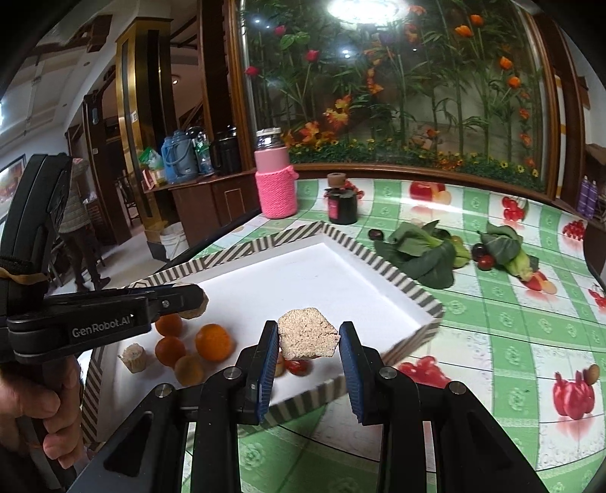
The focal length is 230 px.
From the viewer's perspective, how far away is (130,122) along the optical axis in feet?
4.16

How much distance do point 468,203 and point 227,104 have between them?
1.54 metres

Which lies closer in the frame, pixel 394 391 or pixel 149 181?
pixel 394 391

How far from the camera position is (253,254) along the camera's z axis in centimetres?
32.0

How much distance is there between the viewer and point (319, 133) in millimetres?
1086

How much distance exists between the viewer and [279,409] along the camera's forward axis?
127mm

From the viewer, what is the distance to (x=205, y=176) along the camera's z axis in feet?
4.40

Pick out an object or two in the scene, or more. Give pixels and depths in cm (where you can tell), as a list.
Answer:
- tan stub [133,357]: 17.7 cm
- pink knitted bottle [276,189]: 44.2 cm
- dark jar [342,204]: 40.4 cm
- small red fruit [297,365]
- rough tan chunk [307,335]: 11.7 cm

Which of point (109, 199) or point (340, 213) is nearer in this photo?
point (340, 213)

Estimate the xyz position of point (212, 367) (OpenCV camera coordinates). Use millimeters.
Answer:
(-84, 88, 188)

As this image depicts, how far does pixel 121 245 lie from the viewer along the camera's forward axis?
2731 mm

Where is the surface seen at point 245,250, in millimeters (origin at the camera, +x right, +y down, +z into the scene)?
(-81, -27, 311)

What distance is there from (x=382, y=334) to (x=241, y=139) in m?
1.38

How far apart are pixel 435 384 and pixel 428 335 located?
0.04 metres

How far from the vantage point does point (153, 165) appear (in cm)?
139.9

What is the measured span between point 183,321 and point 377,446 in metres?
0.23

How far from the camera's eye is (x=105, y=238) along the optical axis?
271.0 centimetres

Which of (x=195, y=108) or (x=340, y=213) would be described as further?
(x=195, y=108)
